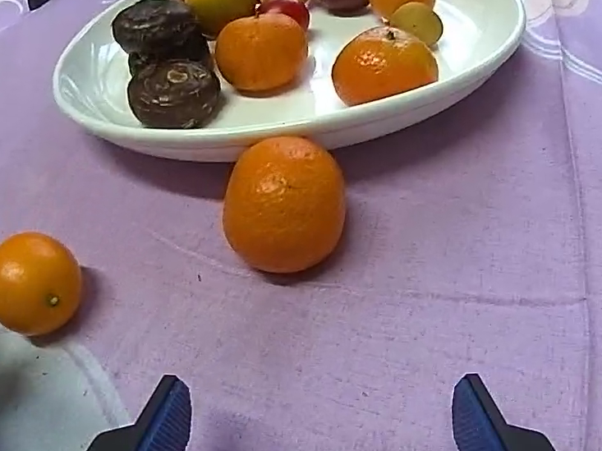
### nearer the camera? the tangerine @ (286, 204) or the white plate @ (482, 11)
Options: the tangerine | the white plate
the tangerine

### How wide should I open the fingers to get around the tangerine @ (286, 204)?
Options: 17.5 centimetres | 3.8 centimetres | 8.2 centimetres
3.8 centimetres

